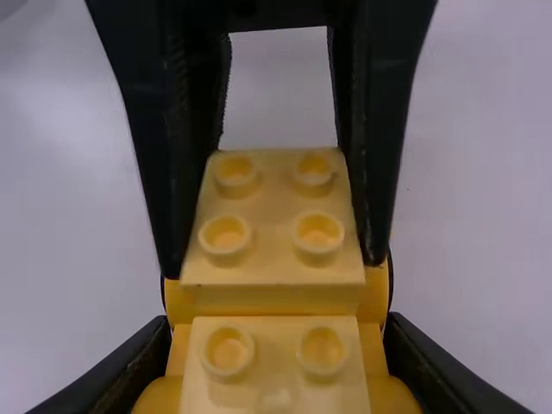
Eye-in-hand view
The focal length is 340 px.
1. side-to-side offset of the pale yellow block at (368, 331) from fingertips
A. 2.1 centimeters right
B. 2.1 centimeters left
A
